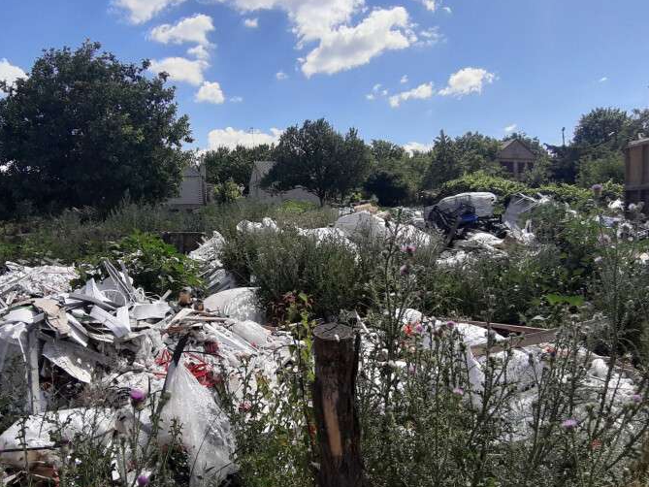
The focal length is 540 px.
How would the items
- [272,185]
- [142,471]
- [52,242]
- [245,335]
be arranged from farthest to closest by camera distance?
[272,185], [52,242], [245,335], [142,471]

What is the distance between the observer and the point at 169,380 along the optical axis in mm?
2443

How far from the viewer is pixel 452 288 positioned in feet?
18.1

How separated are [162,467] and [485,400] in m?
1.16

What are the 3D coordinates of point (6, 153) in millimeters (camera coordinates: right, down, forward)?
(-11047, -3115, 18366)

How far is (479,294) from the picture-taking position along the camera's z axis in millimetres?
5446

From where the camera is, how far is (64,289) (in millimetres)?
6212

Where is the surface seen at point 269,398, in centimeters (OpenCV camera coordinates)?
(-25, 69, 239)

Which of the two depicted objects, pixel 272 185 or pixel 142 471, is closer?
pixel 142 471

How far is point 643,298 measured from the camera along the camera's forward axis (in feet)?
10.2

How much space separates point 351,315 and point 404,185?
108 ft

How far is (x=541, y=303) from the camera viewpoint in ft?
15.6

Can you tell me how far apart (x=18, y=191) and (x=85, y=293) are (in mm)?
16210

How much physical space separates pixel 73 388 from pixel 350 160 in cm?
2842

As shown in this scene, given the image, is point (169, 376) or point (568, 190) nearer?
point (169, 376)

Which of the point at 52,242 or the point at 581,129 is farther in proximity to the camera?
the point at 581,129

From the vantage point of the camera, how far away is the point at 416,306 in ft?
11.2

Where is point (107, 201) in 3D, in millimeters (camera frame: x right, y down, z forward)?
(-7806, -1512, 19143)

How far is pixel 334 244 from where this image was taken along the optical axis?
19.7 feet

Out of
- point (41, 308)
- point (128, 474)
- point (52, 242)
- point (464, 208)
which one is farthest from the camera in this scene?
point (464, 208)

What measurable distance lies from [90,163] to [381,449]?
62.3 feet

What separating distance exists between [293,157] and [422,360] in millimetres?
30049

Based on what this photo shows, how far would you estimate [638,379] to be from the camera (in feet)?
9.16
